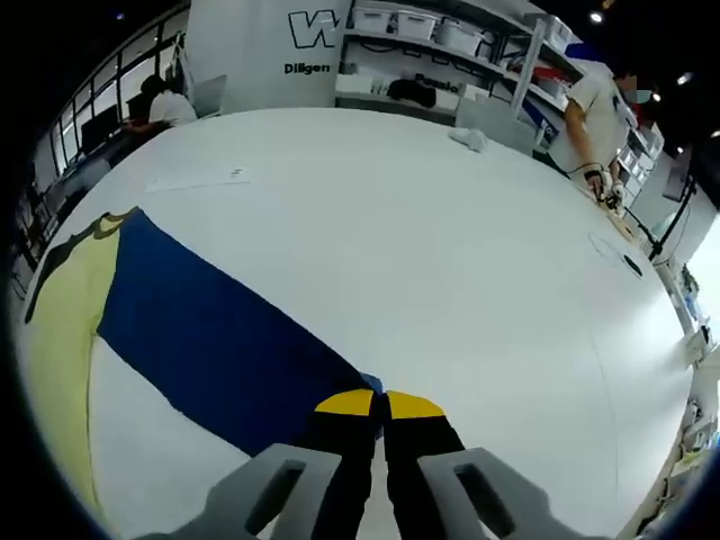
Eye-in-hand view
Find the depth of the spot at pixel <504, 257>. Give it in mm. 258 mm
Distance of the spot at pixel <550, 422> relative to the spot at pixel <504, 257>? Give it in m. 0.196 m
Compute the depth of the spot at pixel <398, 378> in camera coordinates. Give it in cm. 15.3 cm
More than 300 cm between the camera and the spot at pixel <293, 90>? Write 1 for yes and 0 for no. 0
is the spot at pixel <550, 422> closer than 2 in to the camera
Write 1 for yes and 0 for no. 0
